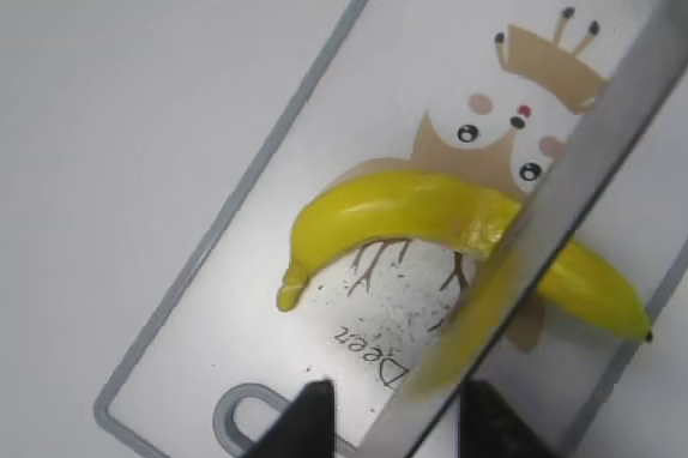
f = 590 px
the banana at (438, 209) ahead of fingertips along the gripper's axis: 6.8in
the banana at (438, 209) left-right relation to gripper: Right
